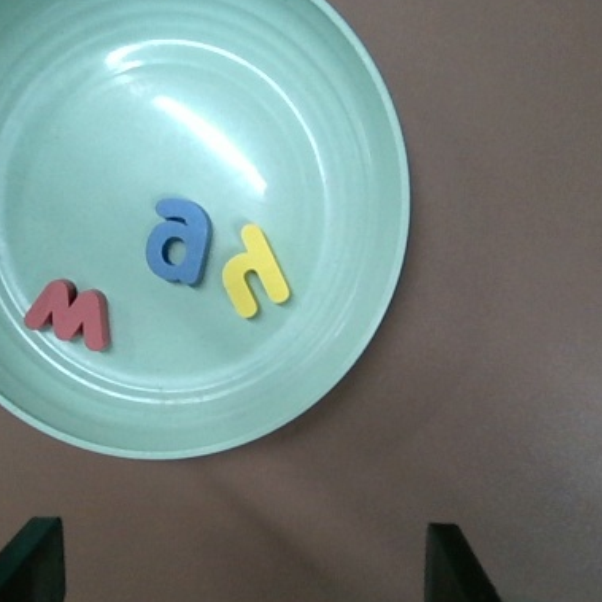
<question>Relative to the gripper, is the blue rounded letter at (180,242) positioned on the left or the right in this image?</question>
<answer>Left.</answer>
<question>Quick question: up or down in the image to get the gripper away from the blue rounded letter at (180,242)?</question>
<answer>Down.</answer>
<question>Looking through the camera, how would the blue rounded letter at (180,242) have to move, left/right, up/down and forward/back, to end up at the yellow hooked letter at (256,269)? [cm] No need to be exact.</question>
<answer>Right: 3 cm, then down: 1 cm, then back: 1 cm.</answer>
